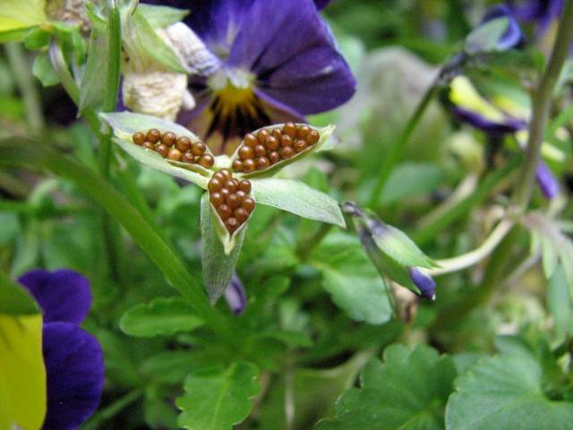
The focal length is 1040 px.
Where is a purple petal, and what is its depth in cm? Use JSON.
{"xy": [487, 123], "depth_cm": 15.7}
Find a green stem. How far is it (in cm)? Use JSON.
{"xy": [400, 145], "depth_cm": 15.3}
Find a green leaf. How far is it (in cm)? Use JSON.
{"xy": [218, 251], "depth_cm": 10.9}
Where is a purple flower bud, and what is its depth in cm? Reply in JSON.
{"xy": [235, 296], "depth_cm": 13.3}
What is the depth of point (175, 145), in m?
0.114
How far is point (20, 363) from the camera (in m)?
0.113
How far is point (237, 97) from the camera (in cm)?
14.1
